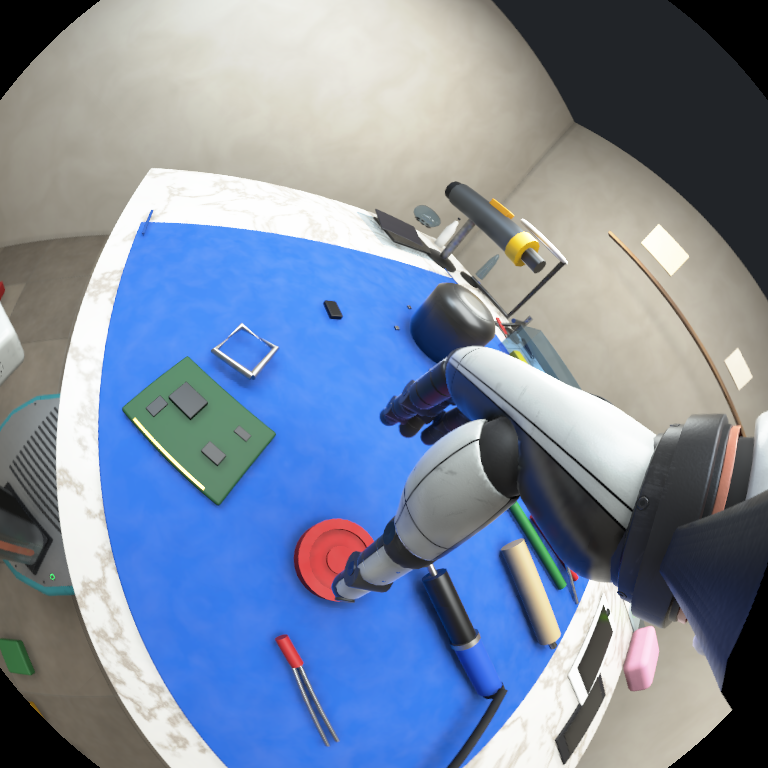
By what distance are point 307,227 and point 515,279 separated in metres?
2.511

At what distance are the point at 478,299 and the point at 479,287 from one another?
0.735 meters

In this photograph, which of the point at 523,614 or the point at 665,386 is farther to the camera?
the point at 665,386

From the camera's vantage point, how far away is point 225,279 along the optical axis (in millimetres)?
482

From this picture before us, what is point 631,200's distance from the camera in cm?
154.3

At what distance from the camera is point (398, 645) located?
0.268 meters

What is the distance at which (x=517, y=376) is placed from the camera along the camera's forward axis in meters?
0.107

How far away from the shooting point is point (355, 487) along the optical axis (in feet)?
1.283

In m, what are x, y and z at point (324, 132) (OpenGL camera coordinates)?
(-0.402, 1.701, -1.392)

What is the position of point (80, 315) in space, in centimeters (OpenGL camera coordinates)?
(-49.3, 11.1, -26.9)

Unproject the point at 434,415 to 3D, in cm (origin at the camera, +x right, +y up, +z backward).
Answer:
(4.8, -3.0, -26.9)

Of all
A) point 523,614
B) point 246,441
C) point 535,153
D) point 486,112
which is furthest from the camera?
point 535,153

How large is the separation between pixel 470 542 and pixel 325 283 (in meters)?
0.628

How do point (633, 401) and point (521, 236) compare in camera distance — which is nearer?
point (521, 236)

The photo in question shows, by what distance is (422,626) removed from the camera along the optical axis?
0.300 meters

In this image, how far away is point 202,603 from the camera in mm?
198

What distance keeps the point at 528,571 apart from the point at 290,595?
0.406 m

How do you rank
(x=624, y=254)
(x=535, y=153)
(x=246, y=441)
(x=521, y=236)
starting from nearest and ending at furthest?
(x=246, y=441)
(x=521, y=236)
(x=624, y=254)
(x=535, y=153)

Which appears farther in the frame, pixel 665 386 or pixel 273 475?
pixel 665 386

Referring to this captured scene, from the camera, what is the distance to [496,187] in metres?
2.358

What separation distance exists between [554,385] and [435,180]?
8.950 ft

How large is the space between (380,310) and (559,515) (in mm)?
676

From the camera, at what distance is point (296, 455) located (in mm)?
372
